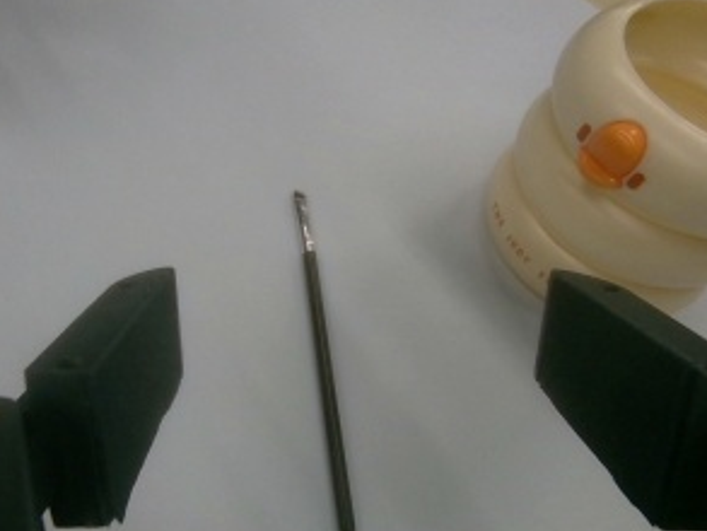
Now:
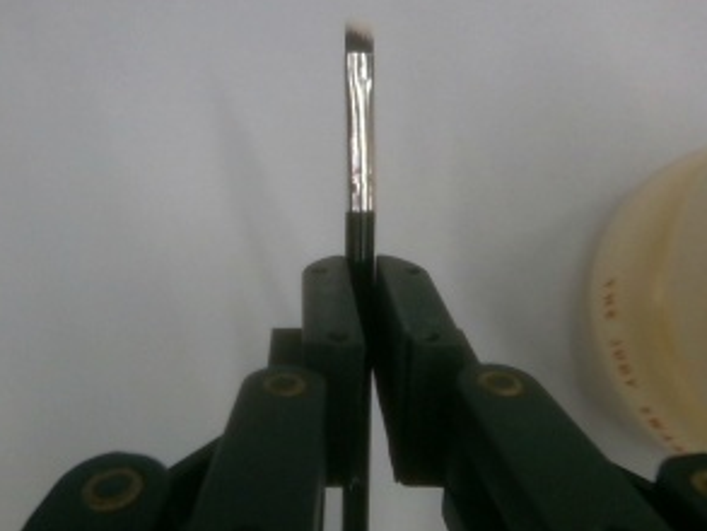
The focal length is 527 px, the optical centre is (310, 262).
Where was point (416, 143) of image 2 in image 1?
[357, 163]
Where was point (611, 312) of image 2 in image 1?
[503, 226]
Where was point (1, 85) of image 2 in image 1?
[73, 152]
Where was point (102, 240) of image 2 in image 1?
[150, 236]
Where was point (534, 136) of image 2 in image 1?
[432, 154]
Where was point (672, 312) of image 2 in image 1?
[531, 198]
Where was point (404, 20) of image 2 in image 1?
[335, 101]
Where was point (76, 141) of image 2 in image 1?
[127, 179]
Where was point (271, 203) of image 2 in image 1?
[266, 204]
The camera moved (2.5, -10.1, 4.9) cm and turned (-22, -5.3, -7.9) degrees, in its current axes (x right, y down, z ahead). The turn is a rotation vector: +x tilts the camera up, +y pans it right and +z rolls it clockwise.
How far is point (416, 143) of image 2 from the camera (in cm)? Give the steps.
Match in image 1: (357, 163)
Lens distortion: small
With the camera's turn undone = (357, 163) rotated by (22, 5.3, 7.9) degrees = (451, -65)
Parallax in y = -65 − 143 = -208 px
Pixels from centre = -65 − 262 = -327 px
Depth = (focal length × move down − pixels from centre × move ahead) ÷ parallax = (527 × (-10.1) − (-327) × 4.9) ÷ (-208) = (-5322.7 − (-1602.3)) ÷ (-208) = -3720.4 ÷ (-208) = 17.9 cm
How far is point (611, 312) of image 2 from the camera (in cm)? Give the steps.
Match in image 1: (503, 226)
Lens distortion: small
With the camera's turn undone = (503, 226) rotated by (22, 5.3, 7.9) degrees = (603, 37)
Parallax in y = 37 − 312 = -275 px
Pixels from centre = 37 − 262 = -225 px
Depth = (focal length × move down − pixels from centre × move ahead) ÷ parallax = (527 × (-10.1) − (-225) × 4.9) ÷ (-275) = (-5322.7 − (-1102.5)) ÷ (-275) = -4220.2 ÷ (-275) = 15.3 cm
